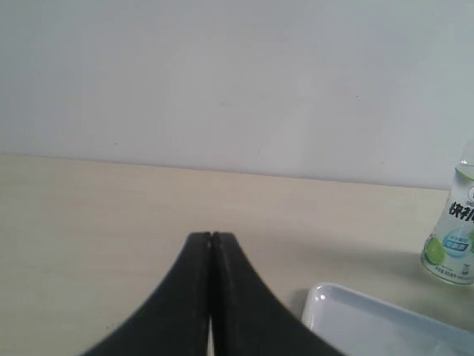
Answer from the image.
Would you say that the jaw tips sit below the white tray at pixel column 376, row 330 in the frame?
No

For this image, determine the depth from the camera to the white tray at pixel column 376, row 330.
About 407 mm

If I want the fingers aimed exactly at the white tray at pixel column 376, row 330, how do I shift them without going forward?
Right: 164 mm; down: 235 mm

